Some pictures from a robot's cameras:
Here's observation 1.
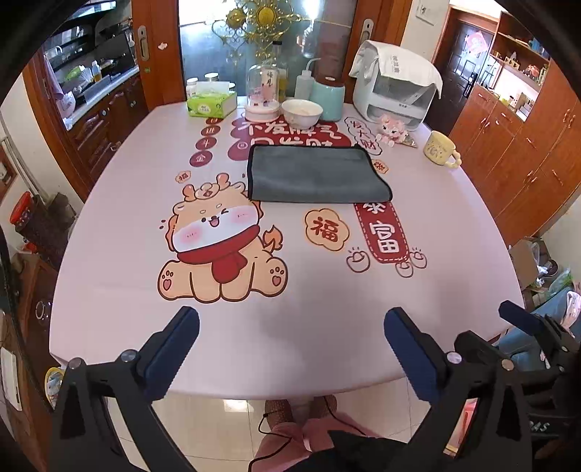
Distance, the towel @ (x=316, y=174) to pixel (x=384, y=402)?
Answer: about 43.1 in
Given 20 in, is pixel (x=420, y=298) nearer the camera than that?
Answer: yes
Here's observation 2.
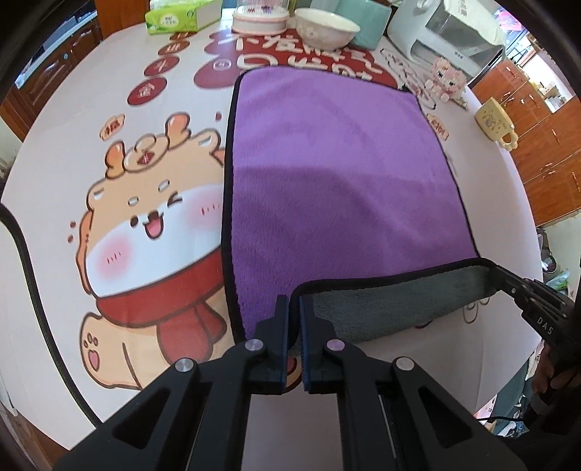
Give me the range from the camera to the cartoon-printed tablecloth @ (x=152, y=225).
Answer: about 6.3 in
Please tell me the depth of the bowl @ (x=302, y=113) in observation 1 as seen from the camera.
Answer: about 21.9 in
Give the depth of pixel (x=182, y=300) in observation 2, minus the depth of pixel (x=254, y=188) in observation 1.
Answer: -9.3 in
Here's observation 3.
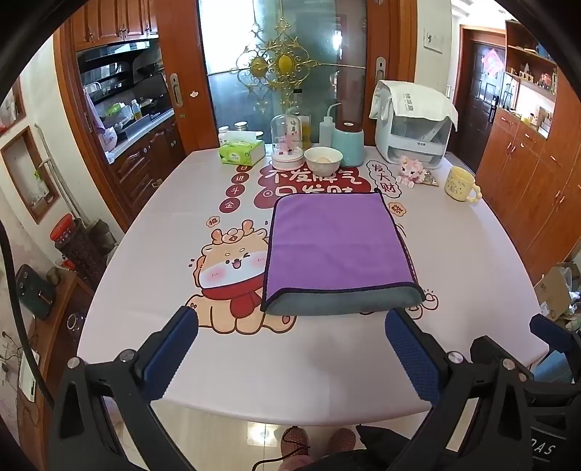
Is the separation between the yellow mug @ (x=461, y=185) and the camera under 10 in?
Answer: no
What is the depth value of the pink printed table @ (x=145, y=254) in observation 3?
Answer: about 18.6 in
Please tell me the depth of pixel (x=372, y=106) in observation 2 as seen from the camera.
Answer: about 9.4 in
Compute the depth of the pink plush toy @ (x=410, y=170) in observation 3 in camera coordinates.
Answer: about 22.7 in
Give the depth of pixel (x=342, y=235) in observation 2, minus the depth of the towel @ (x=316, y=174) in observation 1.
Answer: -10.6 in
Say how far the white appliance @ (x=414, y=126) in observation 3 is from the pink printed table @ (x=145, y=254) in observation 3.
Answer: about 35.1 in
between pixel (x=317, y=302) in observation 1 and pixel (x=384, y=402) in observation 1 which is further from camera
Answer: pixel (x=384, y=402) in observation 1
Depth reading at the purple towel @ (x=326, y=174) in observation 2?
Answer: about 7.7 in
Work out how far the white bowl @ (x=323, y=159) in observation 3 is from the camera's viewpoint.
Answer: about 25.2 in
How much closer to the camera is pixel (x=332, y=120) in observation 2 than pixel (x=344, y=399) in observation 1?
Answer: 24.9 in
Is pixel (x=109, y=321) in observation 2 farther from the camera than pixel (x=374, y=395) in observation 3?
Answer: no
